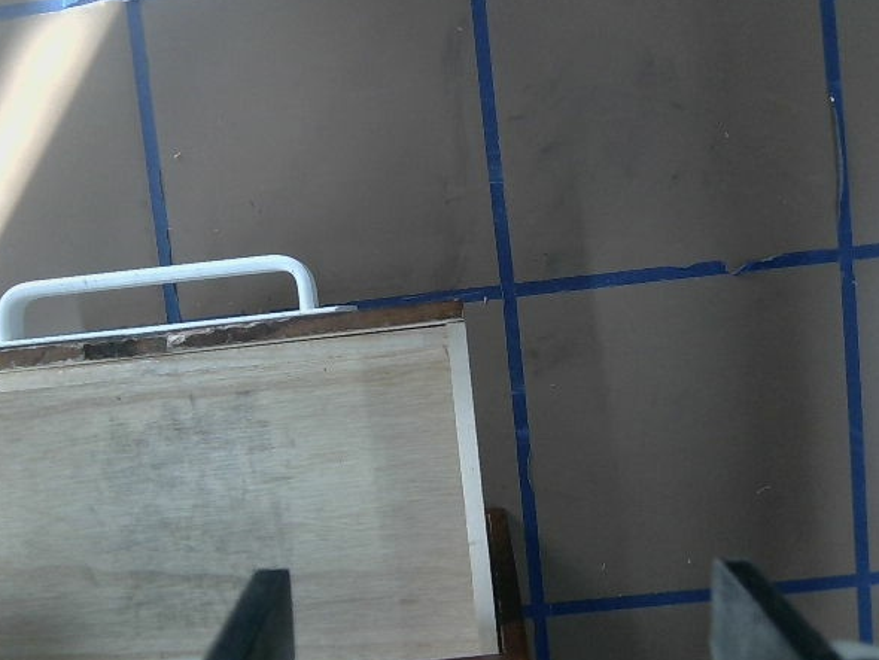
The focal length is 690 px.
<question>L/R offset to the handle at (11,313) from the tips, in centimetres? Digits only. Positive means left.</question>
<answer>23.8</answer>
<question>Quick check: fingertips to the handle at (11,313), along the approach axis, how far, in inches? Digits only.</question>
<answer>7.8</answer>
